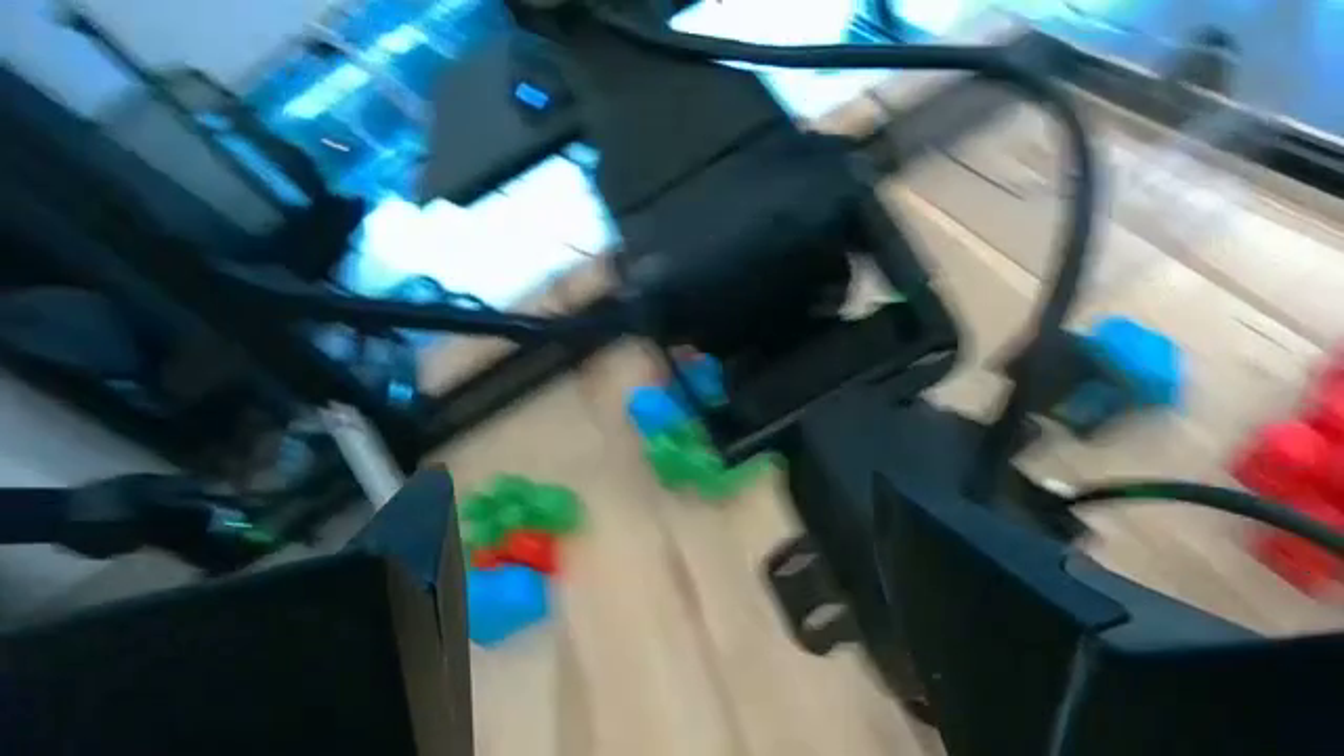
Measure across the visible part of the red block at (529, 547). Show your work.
Actual size: about 4.4 cm
Edge pixels: (504, 540), (558, 557)
Apparent size = sqrt((558 - 504)^2 + (557 - 540)^2) = 57 px
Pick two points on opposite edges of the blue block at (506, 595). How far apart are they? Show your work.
Actual size: about 5.2 cm
Edge pixels: (505, 565), (509, 634)
Apparent size = sqrt((509 - 505)^2 + (634 - 565)^2) = 69 px
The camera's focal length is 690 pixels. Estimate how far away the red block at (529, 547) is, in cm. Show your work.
Depth = focal length * actual size / apparent size = 690 * 4.4 / 57 = 53.3 cm
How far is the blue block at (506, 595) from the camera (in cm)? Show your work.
Depth = focal length * actual size / apparent size = 690 * 5.2 / 69 = 52.0 cm
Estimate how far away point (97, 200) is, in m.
0.465
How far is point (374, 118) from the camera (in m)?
2.937
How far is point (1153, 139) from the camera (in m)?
0.537
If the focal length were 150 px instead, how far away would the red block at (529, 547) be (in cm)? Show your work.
Depth = focal length * actual size / apparent size = 150 * 4.4 / 57 = 11.6 cm
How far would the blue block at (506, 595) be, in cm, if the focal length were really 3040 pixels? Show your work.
Depth = focal length * actual size / apparent size = 3040 * 5.2 / 69 = 229.1 cm
